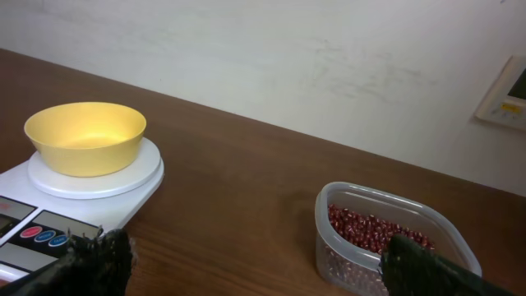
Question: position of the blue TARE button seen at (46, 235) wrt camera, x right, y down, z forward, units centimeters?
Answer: (-20.0, 8.2, 24.6)

